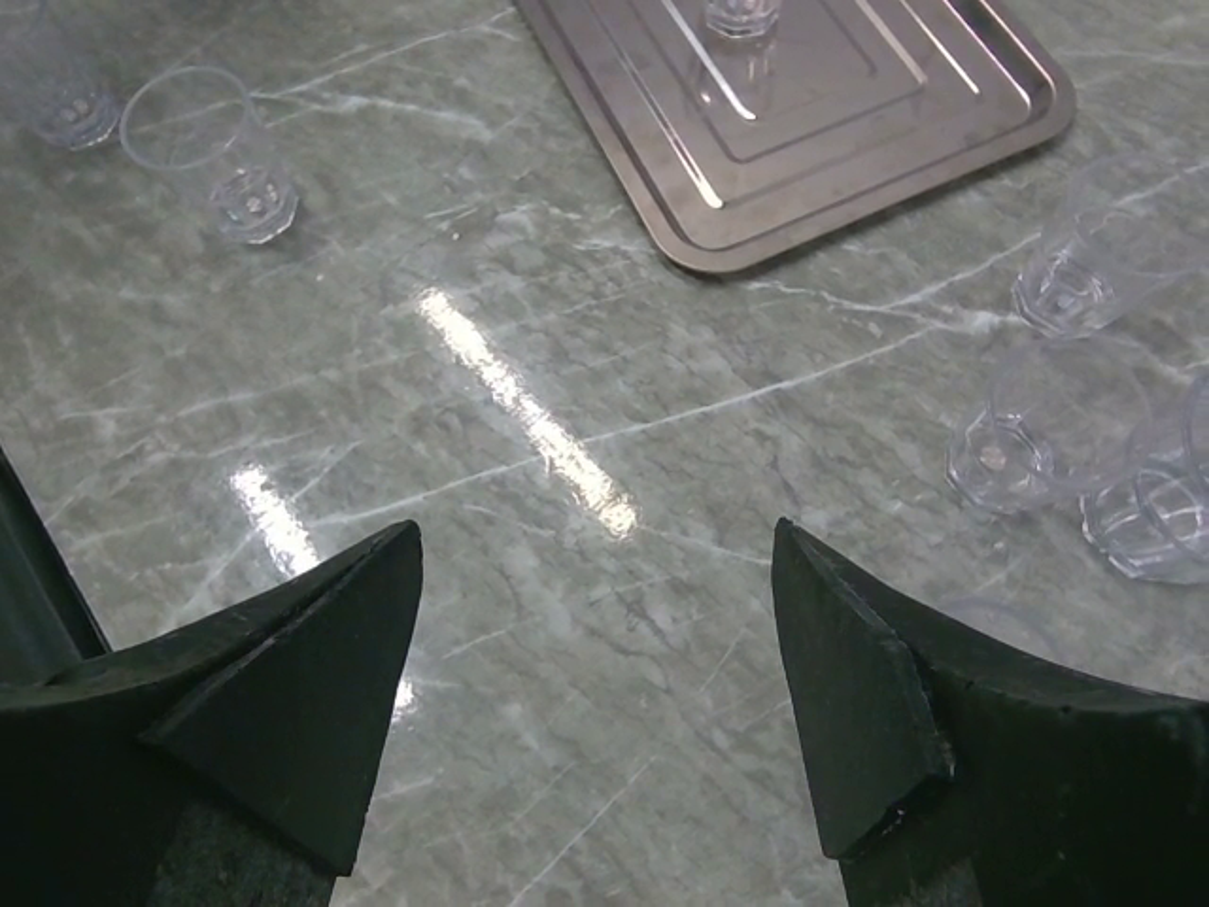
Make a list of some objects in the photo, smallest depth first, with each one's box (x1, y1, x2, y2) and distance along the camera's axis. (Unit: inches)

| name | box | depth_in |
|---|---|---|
| clear plastic cup | [1081, 374, 1209, 584] | 13.5 |
| clear plastic cup | [946, 338, 1150, 514] | 14.3 |
| clear plastic cup | [1013, 155, 1209, 336] | 15.6 |
| brown metal tray | [516, 0, 1075, 272] | 16.6 |
| clear plastic cup | [0, 0, 121, 149] | 17.3 |
| clear plastic cup | [121, 66, 298, 244] | 17.6 |

